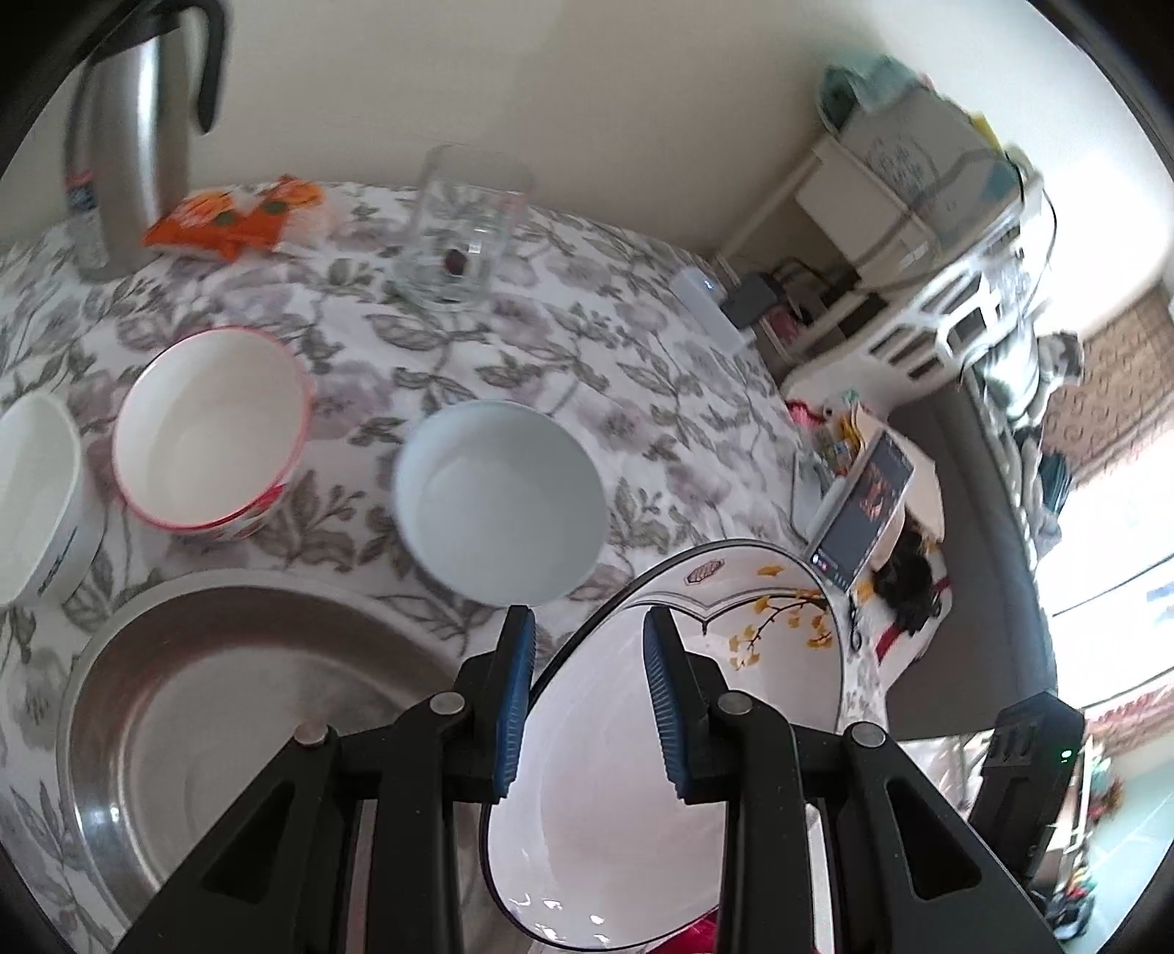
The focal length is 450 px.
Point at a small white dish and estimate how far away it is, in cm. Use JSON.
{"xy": [499, 505], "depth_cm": 25.3}
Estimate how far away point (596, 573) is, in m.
0.28
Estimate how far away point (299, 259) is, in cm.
26.5
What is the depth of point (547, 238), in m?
0.42
